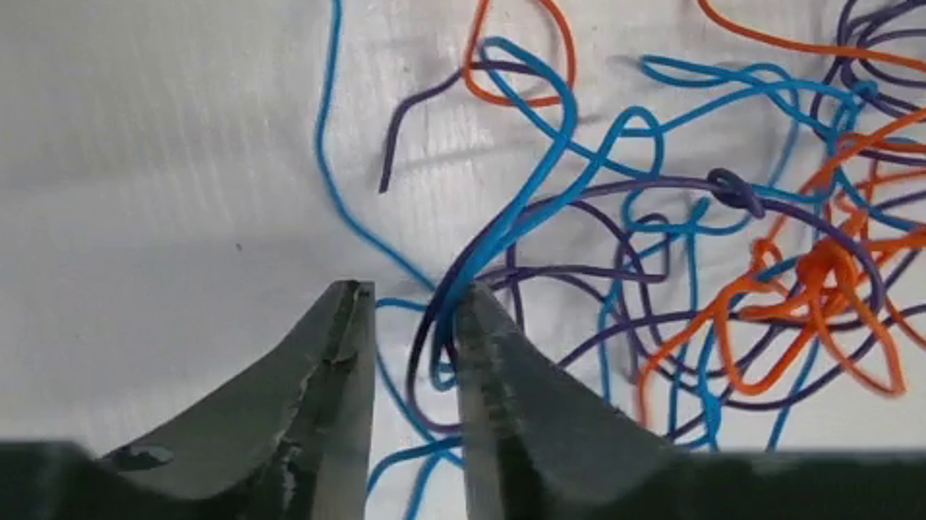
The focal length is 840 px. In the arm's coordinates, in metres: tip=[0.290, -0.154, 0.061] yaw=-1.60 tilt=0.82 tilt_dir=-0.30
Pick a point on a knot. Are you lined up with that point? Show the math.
Knot: at (727, 188)
Spot straight below the gripper: (358, 262)
Error right in the picture ~ 0.091 m
Error up in the picture ~ 0.016 m
Picture right, in the arm's axes = (cos(yaw), sin(yaw)) = (cos(-1.60), sin(-1.60)) = (-0.029, -1.000)
Picture up, in the arm's axes = (-sin(yaw), cos(yaw)) = (1.000, -0.029)
Move = error right * picture right + error up * picture up = 0.091 * (-0.029, -1.000) + 0.016 * (1.000, -0.029) = (0.013, -0.091) m
New position = tip + move = (0.290, -0.154) + (0.013, -0.091) = (0.303, -0.245) m
Length of the move = sqrt(0.013**2 + (-0.091)**2) = 0.092 m
Lined up (within 0.02 m)? 0.092 >= 0.02, so no
